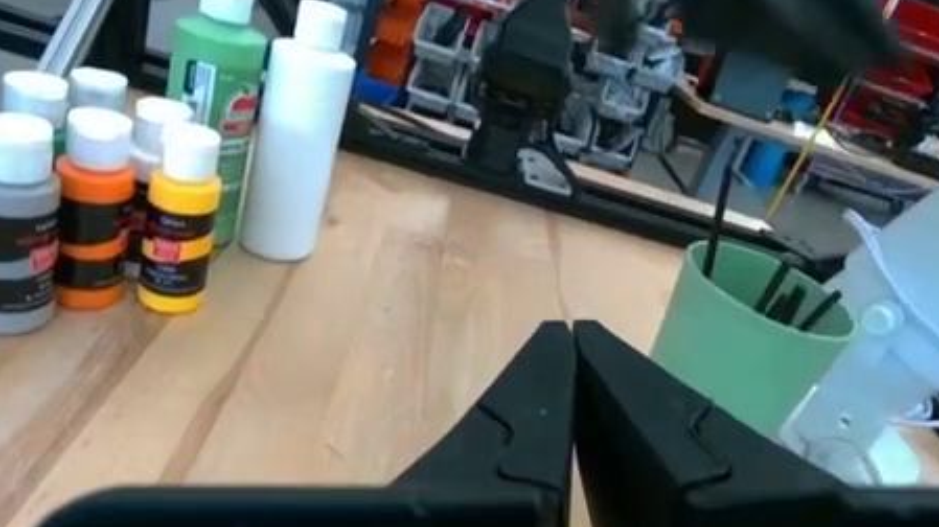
Which is narrower when measured in real life, the white cap at (11, 132) or the white bottle at (310, 74)?
white cap
In the camera's frame, what displacement brings the white cap at (11, 132) to where the white bottle at (310, 74) is? Give left/right, up/down and forward/back. Give it in millimetres. No need to be exact. Positive means left and down and forward.
-95, -49, 109
Reply with right or left: which side of the white cap at (11, 132) is the larger green bottle at (216, 70) on in the image?
right
